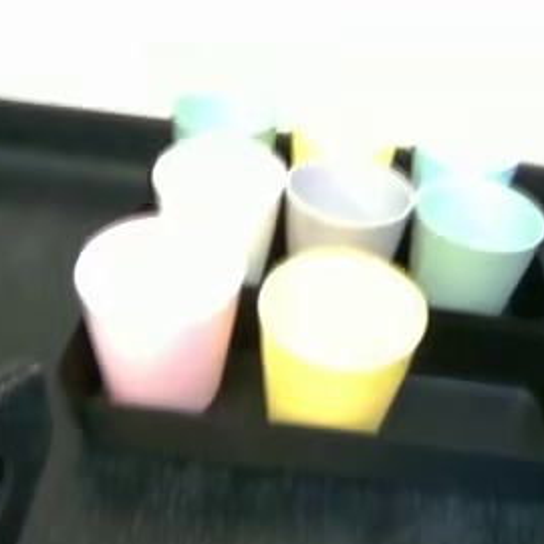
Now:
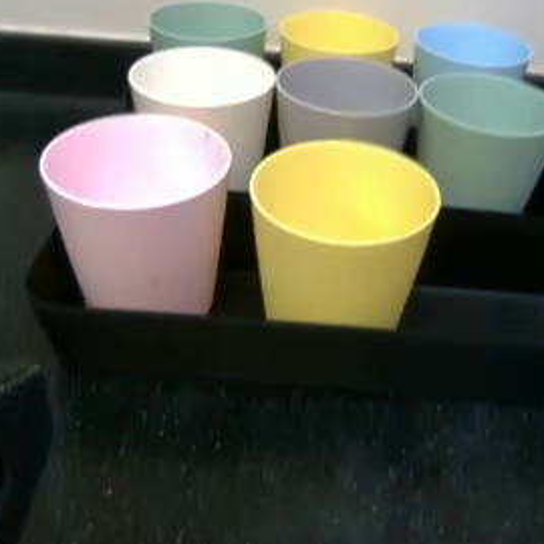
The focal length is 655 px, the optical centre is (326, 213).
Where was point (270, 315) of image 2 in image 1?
[271, 413]
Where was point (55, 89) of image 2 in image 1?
[85, 152]
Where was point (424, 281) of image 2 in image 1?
[411, 369]
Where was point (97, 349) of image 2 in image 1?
[117, 433]
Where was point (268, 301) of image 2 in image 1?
[271, 400]
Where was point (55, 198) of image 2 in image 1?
[83, 305]
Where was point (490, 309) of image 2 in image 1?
[469, 399]
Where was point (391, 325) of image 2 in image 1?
[375, 428]
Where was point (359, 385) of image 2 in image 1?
[346, 474]
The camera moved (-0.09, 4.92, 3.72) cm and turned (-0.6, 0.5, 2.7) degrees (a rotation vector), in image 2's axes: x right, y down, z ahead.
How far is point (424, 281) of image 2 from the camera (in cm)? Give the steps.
In image 1: (411, 369)
Lens distortion: small
Corrected for the turn = (411, 369) rotated by (0.6, -0.5, -2.7) degrees = (412, 358)
Parallax in y = 358 - 281 = 77 px
Pixels from centre = 358 - 213 = 145 px
Depth = (focal length * move down - pixels from centre * move ahead) / parallax = (655 * 4.92 - 145 * 3.72) / 77 = (3222.6 - 539.4) / 77 = 2683.2 / 77 = 34.8 cm
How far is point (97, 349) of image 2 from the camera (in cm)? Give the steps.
In image 1: (117, 433)
Lens distortion: small
Corrected for the turn = (117, 433) rotated by (0.6, -0.5, -2.7) degrees = (122, 436)
Parallax in y = 436 - 349 = 87 px
Pixels from centre = 436 - 213 = 223 px
Depth = (focal length * move down - pixels from centre * move ahead) / parallax = (655 * 4.92 - 223 * 3.72) / 87 = (3222.6 - 829.56) / 87 = 2393.04 / 87 = 27.5 cm
